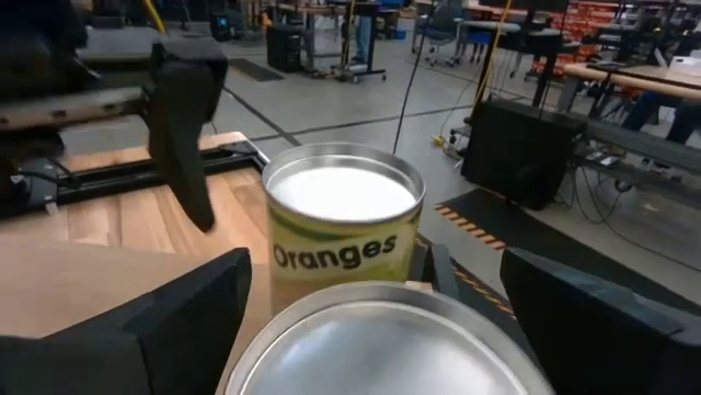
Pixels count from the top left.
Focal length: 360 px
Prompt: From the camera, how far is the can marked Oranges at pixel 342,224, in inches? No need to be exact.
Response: roughly 5in

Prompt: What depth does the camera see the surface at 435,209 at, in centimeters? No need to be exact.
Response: roughly 221cm

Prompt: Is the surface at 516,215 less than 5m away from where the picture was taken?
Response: yes

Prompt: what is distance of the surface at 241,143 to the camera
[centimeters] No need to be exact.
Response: roughly 72cm

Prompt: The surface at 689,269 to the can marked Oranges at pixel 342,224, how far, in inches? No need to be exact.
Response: roughly 100in

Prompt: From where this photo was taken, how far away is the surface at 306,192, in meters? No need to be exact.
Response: roughly 0.14m

